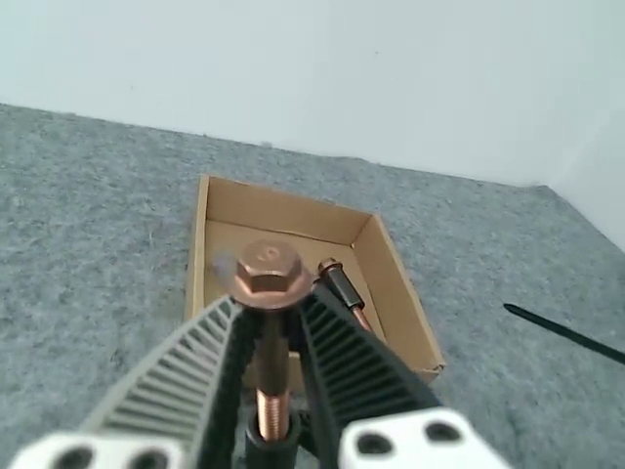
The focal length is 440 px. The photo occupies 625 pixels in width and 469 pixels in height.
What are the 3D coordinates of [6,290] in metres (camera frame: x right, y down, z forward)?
(-0.179, 0.031, 0.258)

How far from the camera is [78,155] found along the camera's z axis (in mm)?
393

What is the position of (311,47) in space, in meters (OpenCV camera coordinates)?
(-0.002, -0.212, 0.491)

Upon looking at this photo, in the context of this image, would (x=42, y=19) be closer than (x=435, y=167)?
Yes

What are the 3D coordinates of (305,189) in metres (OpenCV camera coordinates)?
(-0.009, -0.055, 0.497)

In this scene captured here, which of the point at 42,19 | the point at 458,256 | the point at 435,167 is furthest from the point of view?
the point at 435,167

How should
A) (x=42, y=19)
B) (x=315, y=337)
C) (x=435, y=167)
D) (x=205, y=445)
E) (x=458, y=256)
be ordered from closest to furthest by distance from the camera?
(x=205, y=445)
(x=315, y=337)
(x=42, y=19)
(x=458, y=256)
(x=435, y=167)

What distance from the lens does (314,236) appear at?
0.43 metres

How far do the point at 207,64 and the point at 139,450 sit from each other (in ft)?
1.51

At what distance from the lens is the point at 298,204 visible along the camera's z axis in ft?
1.30

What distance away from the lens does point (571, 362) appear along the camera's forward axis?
16.43 inches

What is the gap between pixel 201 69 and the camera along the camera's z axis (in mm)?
470

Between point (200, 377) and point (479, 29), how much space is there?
58.2cm

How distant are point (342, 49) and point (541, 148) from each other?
41.4cm

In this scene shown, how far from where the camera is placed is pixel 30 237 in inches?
11.89

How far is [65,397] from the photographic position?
223 mm

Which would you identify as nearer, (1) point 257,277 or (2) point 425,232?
(1) point 257,277

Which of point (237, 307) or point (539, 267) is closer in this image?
point (237, 307)

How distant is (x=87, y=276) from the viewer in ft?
0.95

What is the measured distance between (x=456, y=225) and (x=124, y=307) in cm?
40.7

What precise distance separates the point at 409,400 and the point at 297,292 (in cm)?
4.2

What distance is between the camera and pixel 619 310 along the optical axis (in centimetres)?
52.8

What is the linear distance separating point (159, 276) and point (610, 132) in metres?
0.78
